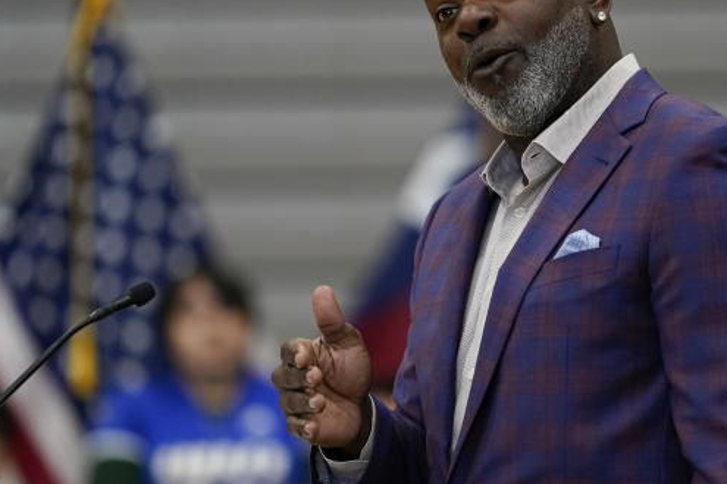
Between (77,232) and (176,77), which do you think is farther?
(176,77)

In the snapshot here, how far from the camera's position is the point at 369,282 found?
1285 cm

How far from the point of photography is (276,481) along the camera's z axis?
36.1 ft

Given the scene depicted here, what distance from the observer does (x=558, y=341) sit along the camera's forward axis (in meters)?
4.01

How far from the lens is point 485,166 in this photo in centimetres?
465

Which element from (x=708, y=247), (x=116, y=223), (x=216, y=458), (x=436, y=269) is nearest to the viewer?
(x=708, y=247)

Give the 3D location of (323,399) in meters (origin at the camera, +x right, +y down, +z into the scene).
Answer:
(-0.05, 0.19, 4.29)

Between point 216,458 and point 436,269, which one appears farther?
point 216,458

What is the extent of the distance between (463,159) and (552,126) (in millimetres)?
8523

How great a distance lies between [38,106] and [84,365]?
14.2ft

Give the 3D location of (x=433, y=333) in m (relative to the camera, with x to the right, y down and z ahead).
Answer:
(0.09, 0.12, 4.45)

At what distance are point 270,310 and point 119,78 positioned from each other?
3060 mm

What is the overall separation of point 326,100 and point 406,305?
13.7 ft

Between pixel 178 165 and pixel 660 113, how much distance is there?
919cm

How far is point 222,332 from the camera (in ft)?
37.1

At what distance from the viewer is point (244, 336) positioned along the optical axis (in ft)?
37.3

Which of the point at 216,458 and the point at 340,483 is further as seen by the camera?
the point at 216,458

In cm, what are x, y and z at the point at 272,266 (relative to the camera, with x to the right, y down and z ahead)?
(-42, 11, 1646)

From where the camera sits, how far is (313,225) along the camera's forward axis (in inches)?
650

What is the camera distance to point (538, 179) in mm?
4437

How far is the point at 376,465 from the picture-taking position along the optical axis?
4439 mm

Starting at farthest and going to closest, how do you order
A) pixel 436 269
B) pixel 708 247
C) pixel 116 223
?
pixel 116 223
pixel 436 269
pixel 708 247

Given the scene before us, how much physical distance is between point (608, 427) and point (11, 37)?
13094 mm
